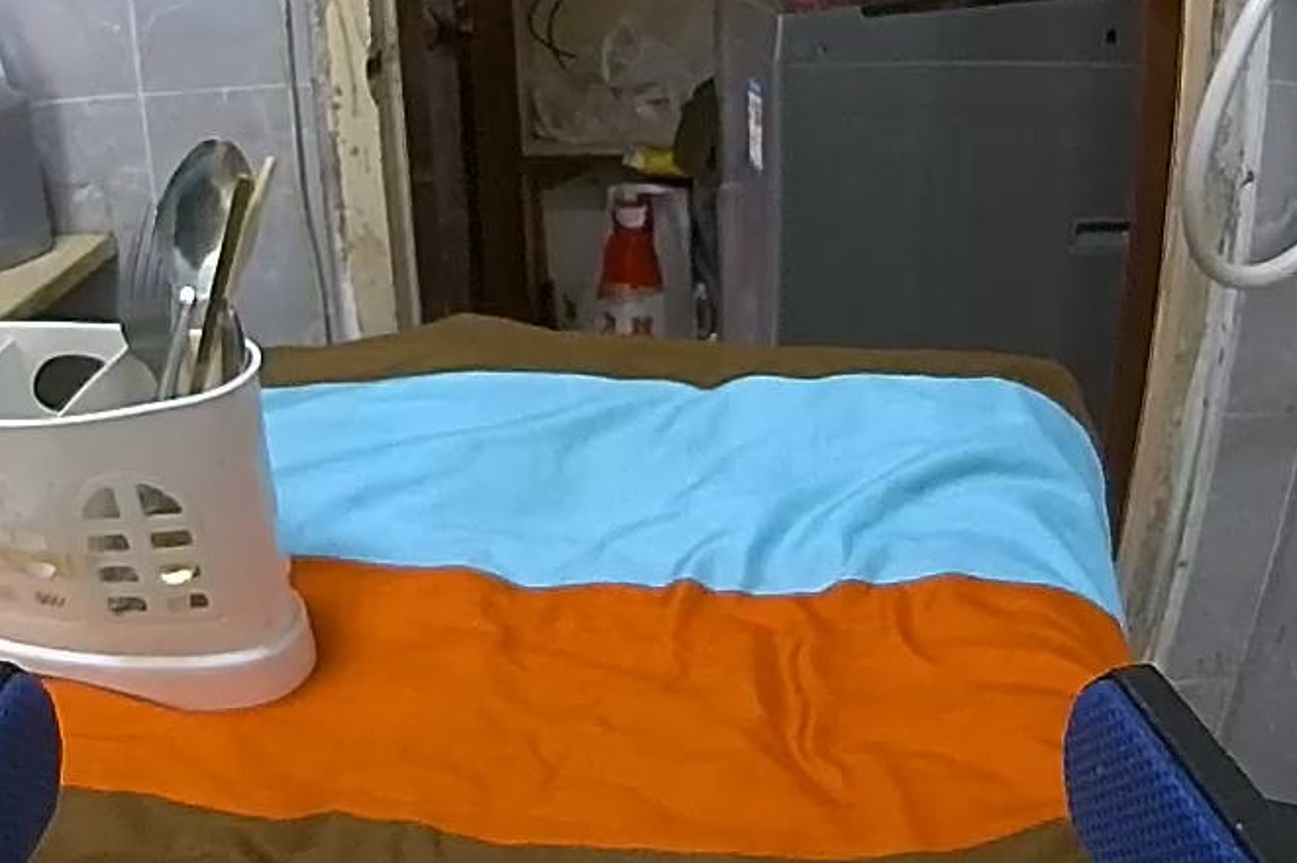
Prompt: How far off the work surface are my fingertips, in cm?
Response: 19.0

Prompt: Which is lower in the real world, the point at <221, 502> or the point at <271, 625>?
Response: point at <271, 625>

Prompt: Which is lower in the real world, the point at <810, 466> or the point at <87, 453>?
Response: point at <810, 466>

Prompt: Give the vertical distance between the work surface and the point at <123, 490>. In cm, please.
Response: 9.3

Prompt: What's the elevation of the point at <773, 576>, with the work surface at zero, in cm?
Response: 0.0

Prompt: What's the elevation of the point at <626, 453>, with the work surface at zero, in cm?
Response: 2.1

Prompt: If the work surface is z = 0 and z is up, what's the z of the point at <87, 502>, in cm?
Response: 8.9

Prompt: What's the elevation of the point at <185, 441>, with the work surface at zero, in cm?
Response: 11.0

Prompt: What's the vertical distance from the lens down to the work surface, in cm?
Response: 26.7

